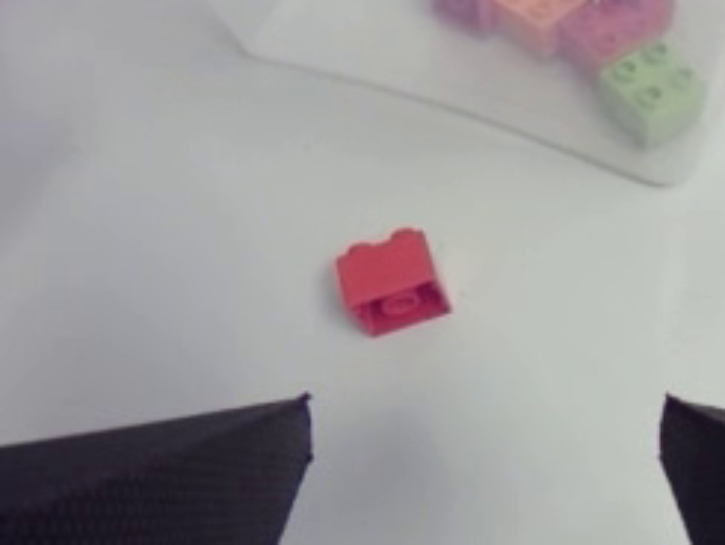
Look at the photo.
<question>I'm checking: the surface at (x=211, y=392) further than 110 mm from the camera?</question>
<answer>Yes</answer>
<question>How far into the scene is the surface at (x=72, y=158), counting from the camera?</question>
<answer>Roughly 340 mm</answer>
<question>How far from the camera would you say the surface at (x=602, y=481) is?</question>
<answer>Roughly 203 mm</answer>
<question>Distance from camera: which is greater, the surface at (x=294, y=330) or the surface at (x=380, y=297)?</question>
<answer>The surface at (x=294, y=330)</answer>
